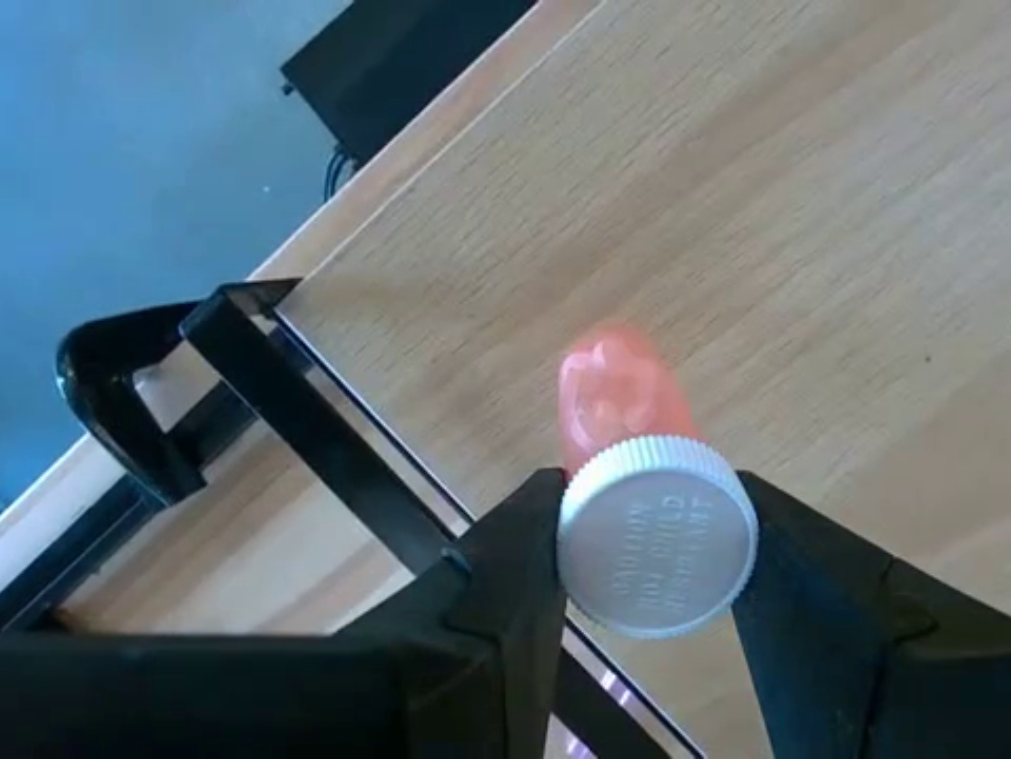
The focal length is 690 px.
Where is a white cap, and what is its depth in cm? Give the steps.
Location: (658, 530)
Opposite edges: (657, 437), (657, 637)
Span in pixels = 637 - 437 = 200 px
Actual span ≈ 2.6 cm
Depth = focal length · actual span / span in pixels = 690 · 2.6 / 200 = 9.0 cm
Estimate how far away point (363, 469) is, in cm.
12.5
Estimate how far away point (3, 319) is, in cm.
117.2
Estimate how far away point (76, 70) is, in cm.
108.6
